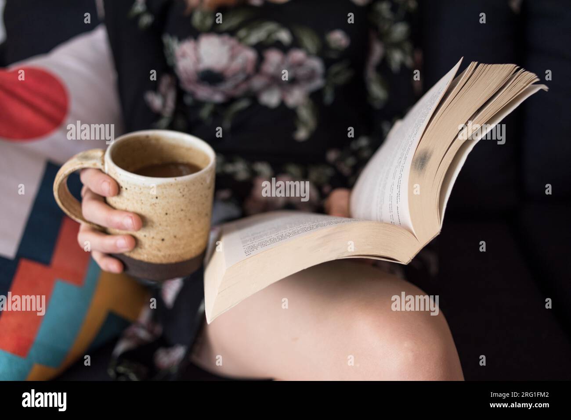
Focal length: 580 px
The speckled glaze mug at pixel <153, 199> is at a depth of 348 mm.
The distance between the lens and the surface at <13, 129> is 499 mm.
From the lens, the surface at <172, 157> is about 403 mm away.
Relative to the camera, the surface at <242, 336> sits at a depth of 434 mm.
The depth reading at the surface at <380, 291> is 391 mm.
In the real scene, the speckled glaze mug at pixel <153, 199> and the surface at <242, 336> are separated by 141 mm, point to point.
